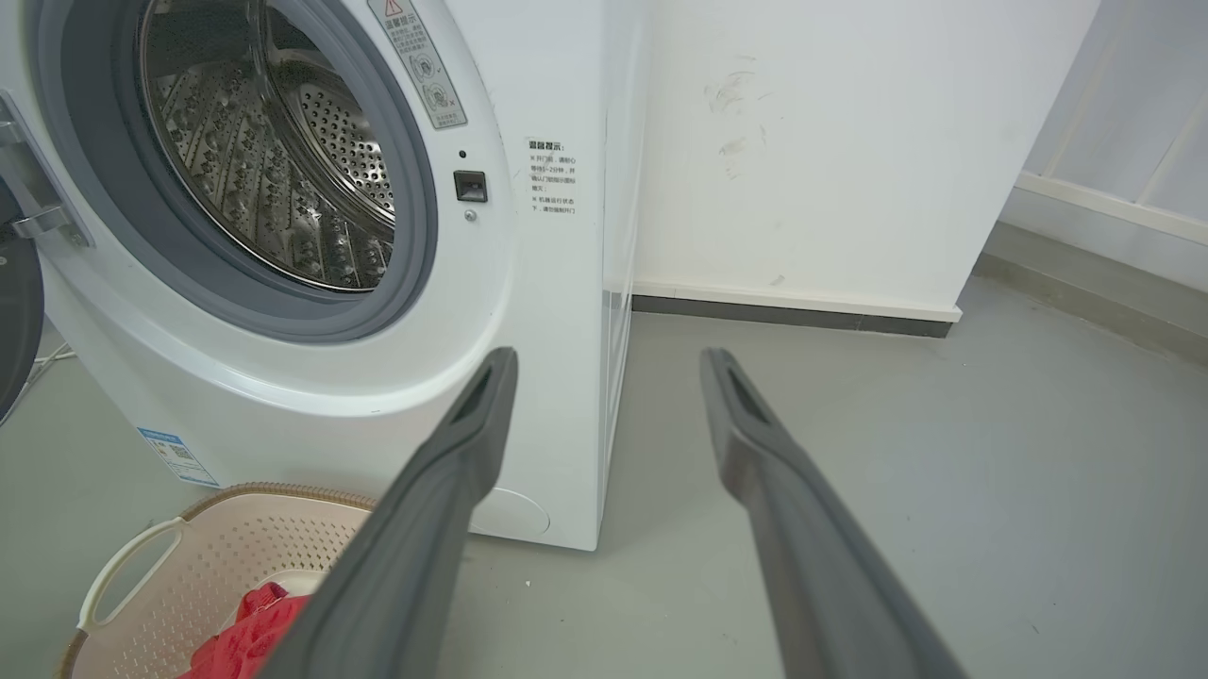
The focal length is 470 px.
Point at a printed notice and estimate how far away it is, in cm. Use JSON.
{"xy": [551, 161], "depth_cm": 30.1}
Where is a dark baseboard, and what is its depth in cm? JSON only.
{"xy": [656, 305], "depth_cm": 105.8}
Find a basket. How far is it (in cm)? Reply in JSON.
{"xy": [261, 534], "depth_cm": 53.8}
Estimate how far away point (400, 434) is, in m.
0.491
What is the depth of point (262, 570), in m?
0.555
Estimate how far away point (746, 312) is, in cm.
102.7
